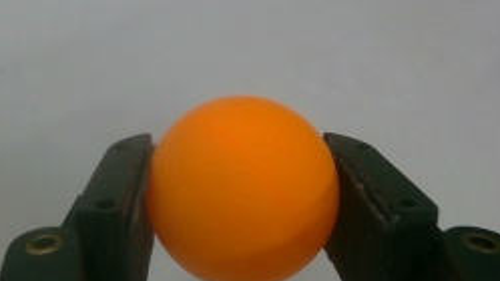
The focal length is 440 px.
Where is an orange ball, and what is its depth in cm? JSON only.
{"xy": [243, 187], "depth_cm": 6.9}
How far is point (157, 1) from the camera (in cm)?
26.2
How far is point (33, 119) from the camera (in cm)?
20.3
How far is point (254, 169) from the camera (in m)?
0.07
